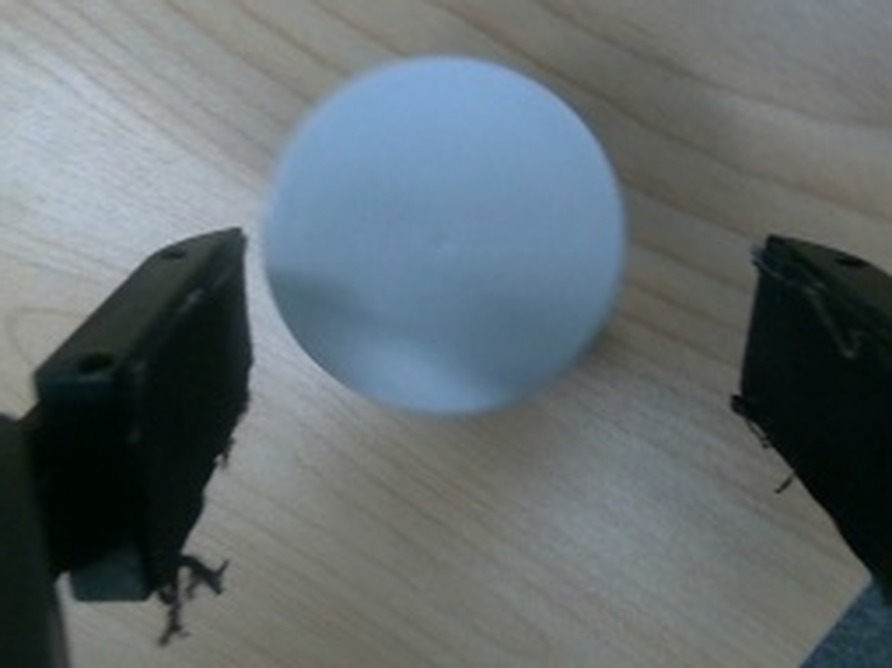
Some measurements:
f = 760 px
Q: Before the grasp: does the white ball at (442, 257) fit within a 20 mm grip aperture? Answer yes or no.
A: No
Q: Say the depth of the white ball at (442, 257). Tell me briefly.
A: The white ball at (442, 257) sits 85 mm from the camera.
